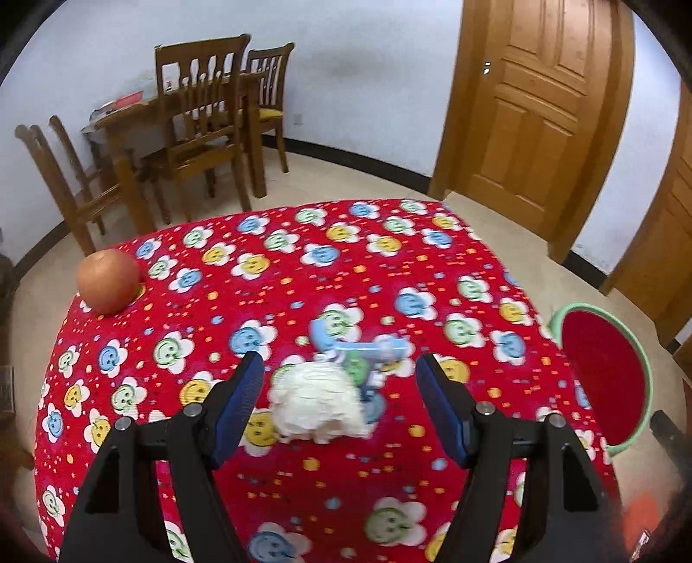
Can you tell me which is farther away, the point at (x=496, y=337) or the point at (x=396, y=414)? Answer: The point at (x=496, y=337).
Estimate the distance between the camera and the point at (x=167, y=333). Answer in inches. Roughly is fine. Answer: 8 in.
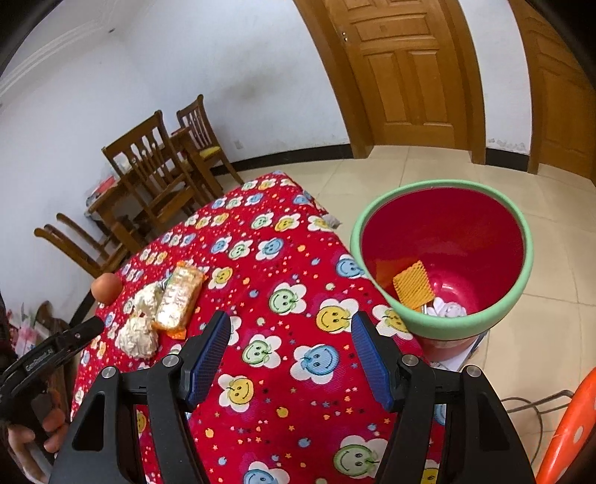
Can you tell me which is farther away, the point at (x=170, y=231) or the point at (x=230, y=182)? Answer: The point at (x=230, y=182).
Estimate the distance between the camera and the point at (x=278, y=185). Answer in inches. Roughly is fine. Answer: 16 in.
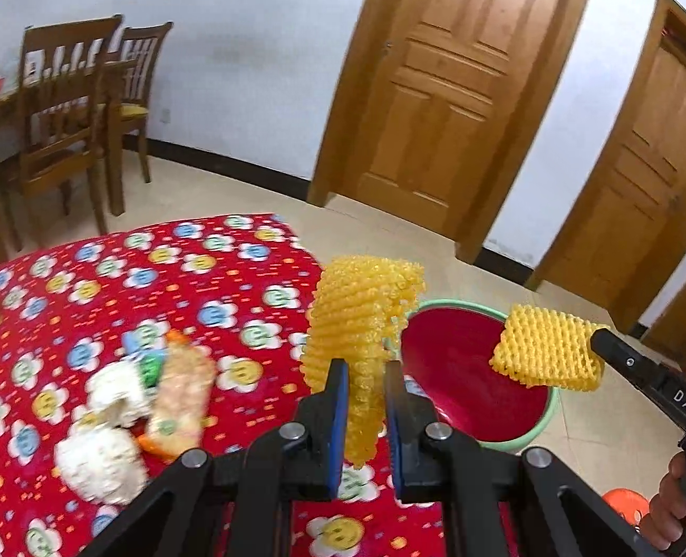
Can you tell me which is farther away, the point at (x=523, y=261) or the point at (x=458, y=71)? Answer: The point at (x=523, y=261).
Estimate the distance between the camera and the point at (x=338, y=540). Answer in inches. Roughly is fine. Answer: 7 in.
